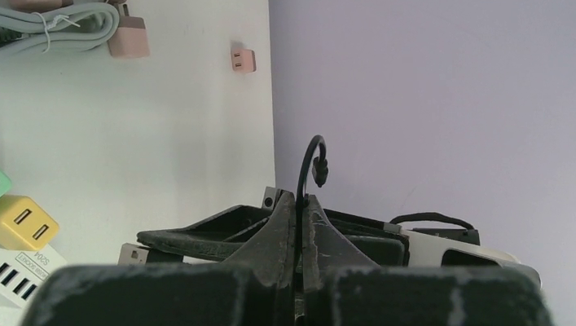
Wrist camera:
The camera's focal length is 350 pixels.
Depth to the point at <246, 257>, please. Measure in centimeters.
8.3 centimeters

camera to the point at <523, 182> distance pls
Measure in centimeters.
65.6 centimeters

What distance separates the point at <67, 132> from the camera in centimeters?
36.7 centimeters

